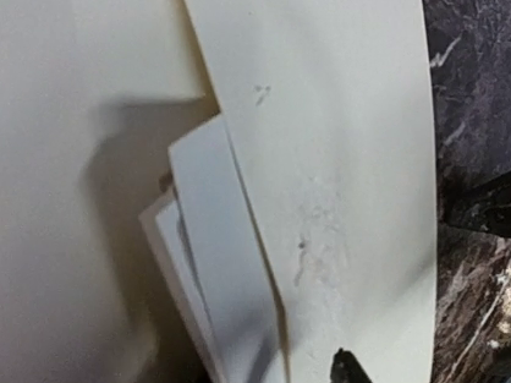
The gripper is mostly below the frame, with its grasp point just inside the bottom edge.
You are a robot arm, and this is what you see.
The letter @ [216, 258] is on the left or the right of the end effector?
left
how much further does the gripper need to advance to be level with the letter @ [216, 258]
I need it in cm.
0.7
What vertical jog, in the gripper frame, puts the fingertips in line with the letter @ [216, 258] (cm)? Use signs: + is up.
+3.1
